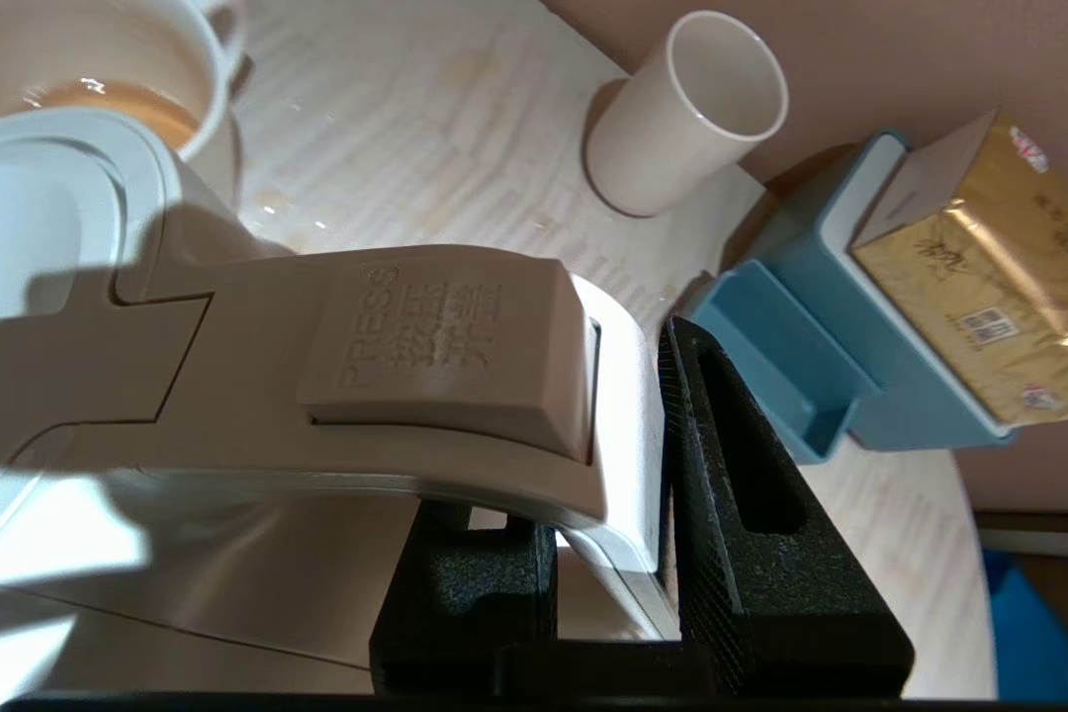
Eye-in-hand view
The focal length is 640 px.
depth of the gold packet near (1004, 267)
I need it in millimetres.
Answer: It's roughly 289 mm from the lens.
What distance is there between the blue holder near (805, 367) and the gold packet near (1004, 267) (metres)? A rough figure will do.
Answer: About 0.12 m.
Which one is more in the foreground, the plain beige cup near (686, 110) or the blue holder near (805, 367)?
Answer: Pretty sure it's the plain beige cup.
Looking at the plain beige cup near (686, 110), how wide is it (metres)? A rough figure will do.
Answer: Maybe 0.07 m.
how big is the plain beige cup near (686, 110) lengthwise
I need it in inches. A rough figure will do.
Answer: Looks like 5 in.
